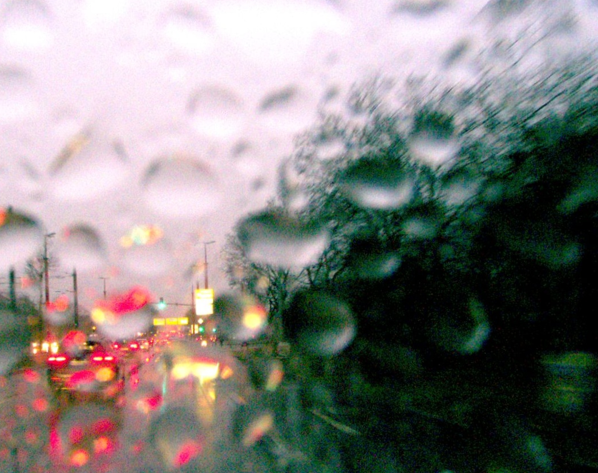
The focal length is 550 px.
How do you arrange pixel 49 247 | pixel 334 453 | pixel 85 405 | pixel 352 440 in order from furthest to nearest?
1. pixel 49 247
2. pixel 85 405
3. pixel 352 440
4. pixel 334 453

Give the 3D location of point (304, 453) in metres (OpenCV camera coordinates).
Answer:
(0.08, 2.89, 7.38)

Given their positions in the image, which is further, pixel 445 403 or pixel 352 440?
pixel 445 403

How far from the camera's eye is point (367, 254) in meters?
23.4

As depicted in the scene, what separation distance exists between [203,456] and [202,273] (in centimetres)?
2096

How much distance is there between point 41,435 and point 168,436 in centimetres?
5207

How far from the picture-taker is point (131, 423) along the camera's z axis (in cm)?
1256

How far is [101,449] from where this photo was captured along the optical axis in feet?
40.0

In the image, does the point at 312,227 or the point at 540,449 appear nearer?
the point at 540,449

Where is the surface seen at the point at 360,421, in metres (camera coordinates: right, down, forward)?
(1.09, 3.32, 10.15)

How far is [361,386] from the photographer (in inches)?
603

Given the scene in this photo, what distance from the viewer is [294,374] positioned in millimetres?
21657

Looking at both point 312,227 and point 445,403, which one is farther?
point 312,227

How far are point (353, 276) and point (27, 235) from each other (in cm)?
1901

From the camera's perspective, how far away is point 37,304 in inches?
1047

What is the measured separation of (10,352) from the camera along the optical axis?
25.6 meters

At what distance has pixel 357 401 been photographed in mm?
13521

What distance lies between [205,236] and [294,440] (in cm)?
5759

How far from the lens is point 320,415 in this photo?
424 inches

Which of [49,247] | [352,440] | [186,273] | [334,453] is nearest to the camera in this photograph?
[334,453]

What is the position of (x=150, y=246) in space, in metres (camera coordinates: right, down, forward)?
(-17.38, 0.94, 63.19)

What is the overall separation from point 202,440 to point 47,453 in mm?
52087

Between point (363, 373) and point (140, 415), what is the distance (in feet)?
31.8
